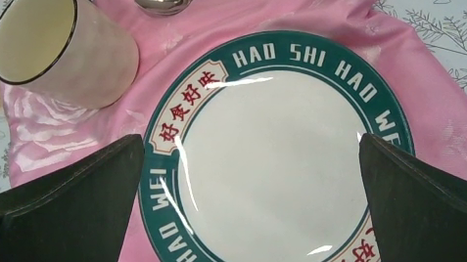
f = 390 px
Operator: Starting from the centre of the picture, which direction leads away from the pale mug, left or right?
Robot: Right.
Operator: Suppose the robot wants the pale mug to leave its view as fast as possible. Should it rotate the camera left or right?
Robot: Right.
